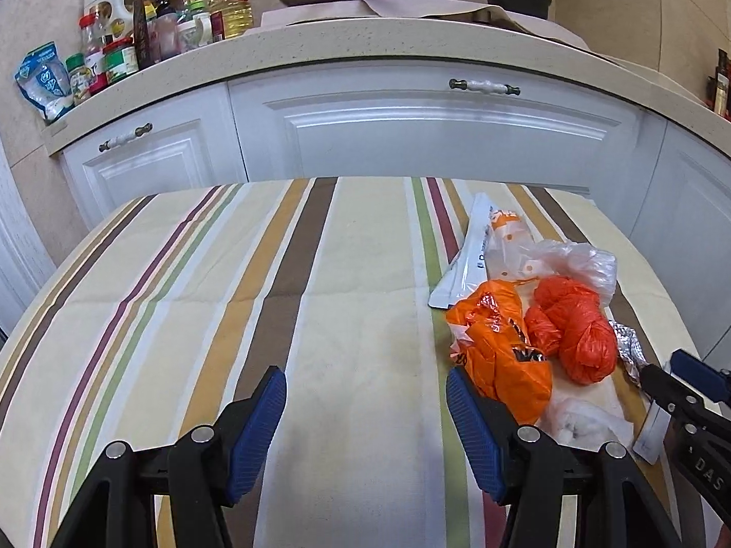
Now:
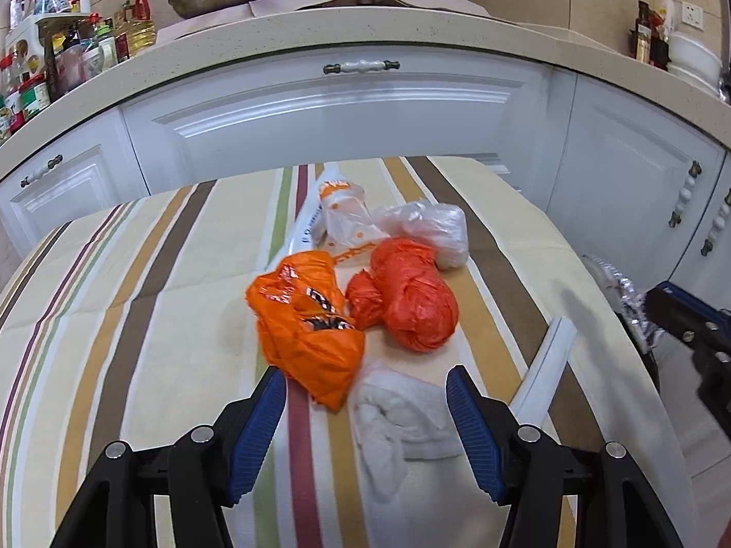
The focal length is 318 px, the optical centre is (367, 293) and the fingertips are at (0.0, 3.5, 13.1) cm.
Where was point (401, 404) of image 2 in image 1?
[597, 430]
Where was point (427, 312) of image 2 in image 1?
[608, 353]
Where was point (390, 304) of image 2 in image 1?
[577, 342]
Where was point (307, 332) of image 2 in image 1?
[518, 362]
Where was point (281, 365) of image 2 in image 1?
[492, 392]
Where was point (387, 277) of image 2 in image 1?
[570, 316]
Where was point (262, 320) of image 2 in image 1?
[490, 349]
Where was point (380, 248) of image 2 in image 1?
[547, 283]
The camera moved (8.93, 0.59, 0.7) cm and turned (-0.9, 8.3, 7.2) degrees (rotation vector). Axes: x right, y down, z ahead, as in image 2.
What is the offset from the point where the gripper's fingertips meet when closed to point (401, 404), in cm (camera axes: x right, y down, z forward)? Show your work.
Same point in image 1: (597, 430)
Lens distortion: too large to triangulate
Depth by eye ≈ 12.6 cm
Right of the camera ≈ 1.4 cm
Down from the camera ≈ 4.6 cm
From the fingertips = (right, down, depth) - fingertips = (1.4, 4.6, 12.6) - (0.0, 3.5, 13.1) = (1.4, 1.1, -0.5) cm
Is that point where the fingertips would close? yes
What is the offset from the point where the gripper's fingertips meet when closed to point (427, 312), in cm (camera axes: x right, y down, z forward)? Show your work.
Same point in image 1: (608, 353)
Lens distortion: too large to triangulate
Depth by eye ≈ 15.3 cm
Right of the camera = (x - centre x) × depth / focal length = (427 - 367) × 15.3 / 318 = 2.9 cm
Down from the camera = (y - centre y) × depth / focal length = (312 - 293) × 15.3 / 318 = 0.9 cm
From the fingertips = (right, down, depth) - fingertips = (2.9, 0.9, 15.3) - (0.0, 3.5, 13.1) = (2.9, -2.6, 2.2) cm
Is that point where the fingertips would close? no
